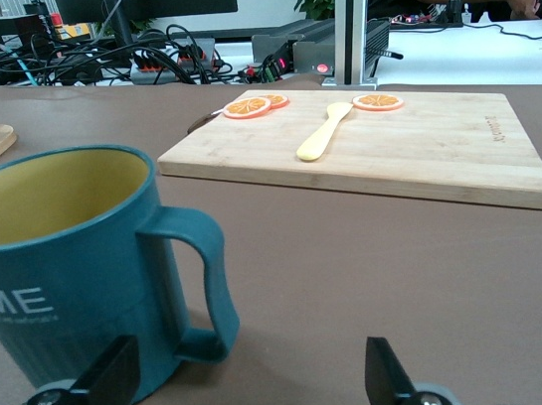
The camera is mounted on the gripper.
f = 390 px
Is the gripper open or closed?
The gripper is open.

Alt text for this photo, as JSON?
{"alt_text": "A blue mug with a yellow interior stands near a wooden board holding a pale yellow spoon and orange slices, with gripper fingers in the foreground."}

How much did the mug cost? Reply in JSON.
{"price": null, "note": "The photo doesn't show what the mug cost."}

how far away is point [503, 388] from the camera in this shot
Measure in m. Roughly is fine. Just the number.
0.16

